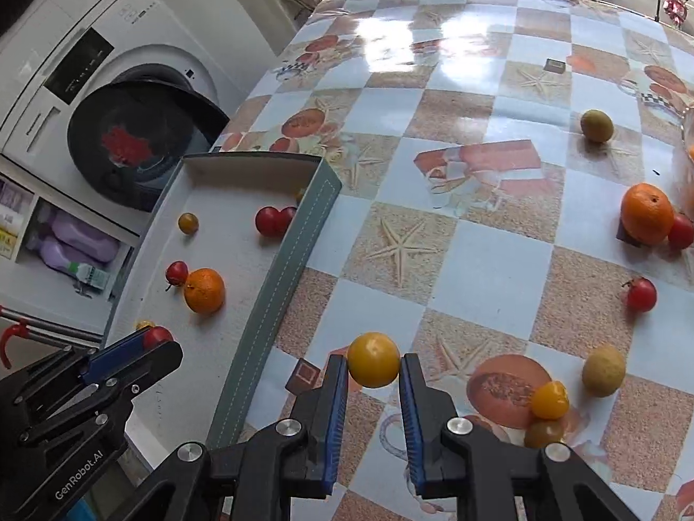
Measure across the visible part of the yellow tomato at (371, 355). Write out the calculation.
Actual size ≈ 2.2 cm
Endpoints: (365, 333), (381, 387)
Apparent size = sqrt((381 - 365)^2 + (387 - 333)^2) = 56 px
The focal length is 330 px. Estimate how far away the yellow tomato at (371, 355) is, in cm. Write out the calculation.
Depth = focal length * actual size / apparent size = 330 * 2.2 / 56 = 13.0 cm
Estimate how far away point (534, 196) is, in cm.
19.6
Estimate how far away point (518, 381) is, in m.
0.17
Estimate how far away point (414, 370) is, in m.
0.11
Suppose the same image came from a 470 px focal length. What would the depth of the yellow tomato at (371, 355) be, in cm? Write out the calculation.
Depth = focal length * actual size / apparent size = 470 * 2.2 / 56 = 18.5 cm
